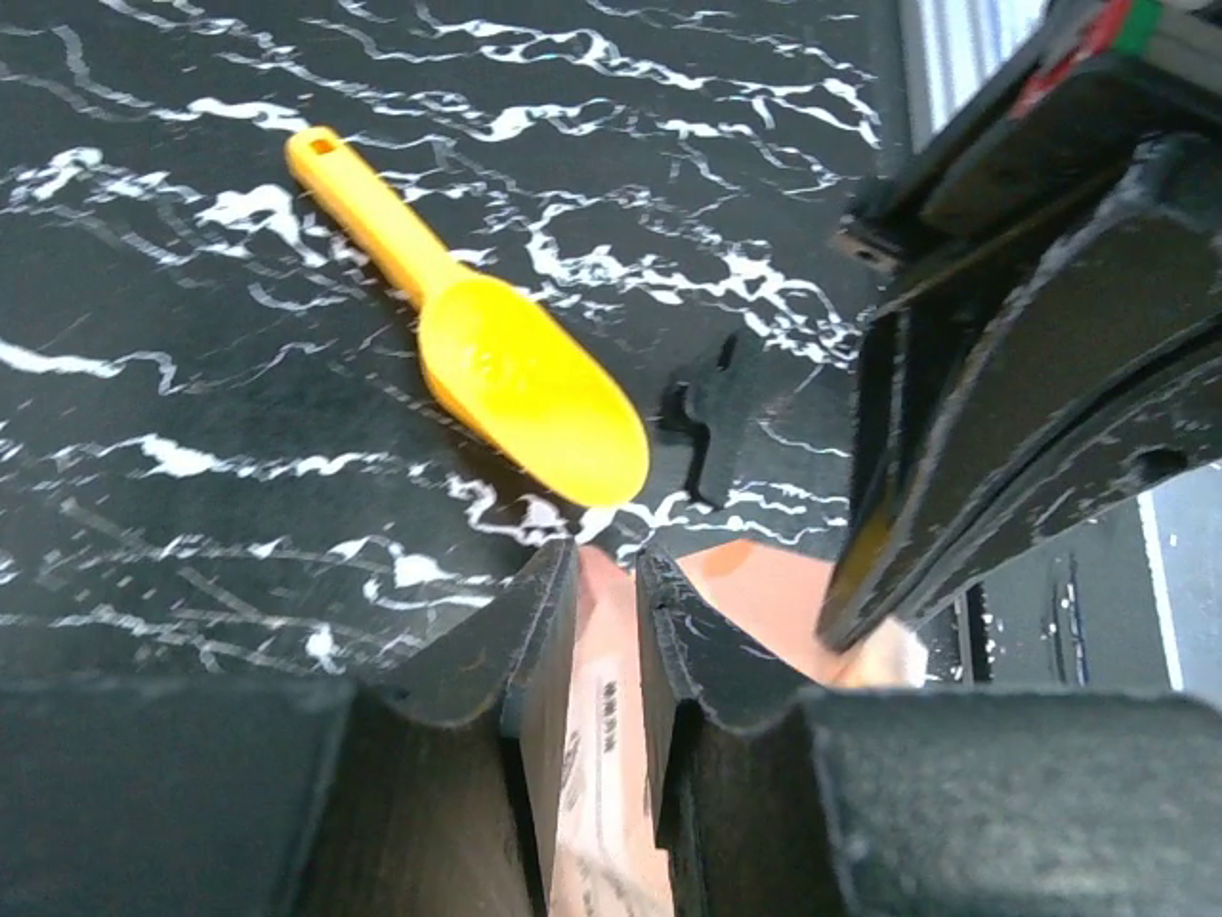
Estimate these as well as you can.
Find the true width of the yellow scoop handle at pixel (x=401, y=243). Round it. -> Roughly 3 centimeters.
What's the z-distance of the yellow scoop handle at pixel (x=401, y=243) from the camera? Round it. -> Approximately 32 centimeters.
